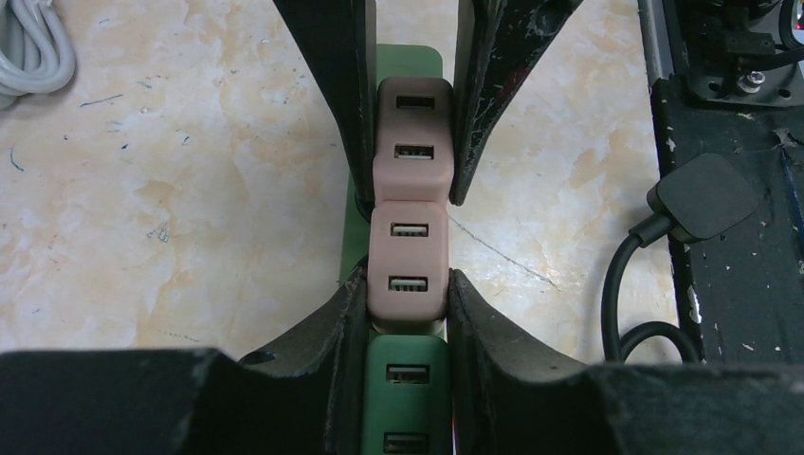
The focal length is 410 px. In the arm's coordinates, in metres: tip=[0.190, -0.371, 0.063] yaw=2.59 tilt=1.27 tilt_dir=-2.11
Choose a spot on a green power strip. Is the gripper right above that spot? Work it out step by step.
Green power strip: pixel (406, 398)
Spot straight below the gripper: (408, 280)
Gap right in the picture ~ 0.000 m
Gap up in the picture ~ -0.040 m
Picture right, in the arm's axes = (cos(yaw), sin(yaw)) = (cos(2.59), sin(2.59)) = (-0.852, 0.524)
Picture up, in the arm's axes = (-sin(yaw), cos(yaw)) = (-0.524, -0.852)
Move = gap right * picture right + gap up * picture up = 0.000 * (-0.852, 0.524) + (-0.040) * (-0.524, -0.852) = (0.021, 0.034) m
Goal = tip + move = (0.190, -0.371) + (0.021, 0.034) = (0.211, -0.337) m
Distance to move = sqrt(0.021**2 + 0.034**2) = 0.040 m
Lined up (within 0.02 m)? 0.040 >= 0.02, so no
